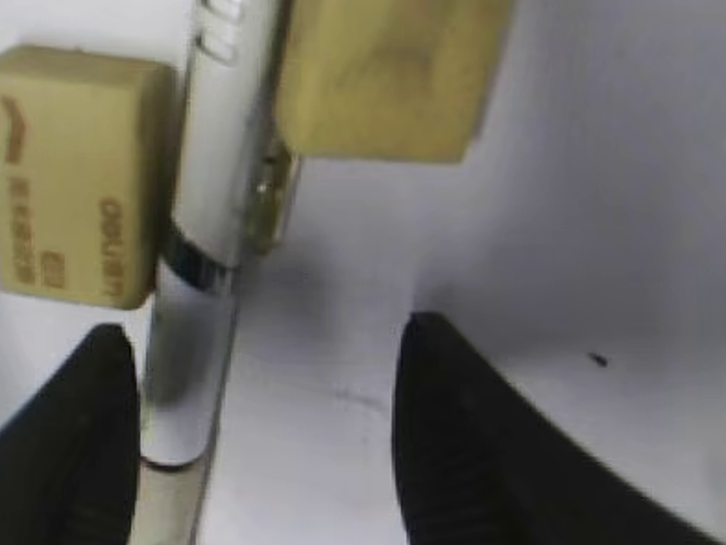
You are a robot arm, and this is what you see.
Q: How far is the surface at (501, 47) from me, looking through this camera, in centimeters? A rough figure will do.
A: Looks like 11 cm.
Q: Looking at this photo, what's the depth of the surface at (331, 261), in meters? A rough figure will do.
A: The camera is 0.12 m from the surface at (331, 261).
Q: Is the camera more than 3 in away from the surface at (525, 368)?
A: Yep
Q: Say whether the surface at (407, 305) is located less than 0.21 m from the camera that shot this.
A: Yep
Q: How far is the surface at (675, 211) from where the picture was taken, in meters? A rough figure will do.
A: The surface at (675, 211) sits about 0.12 m away.
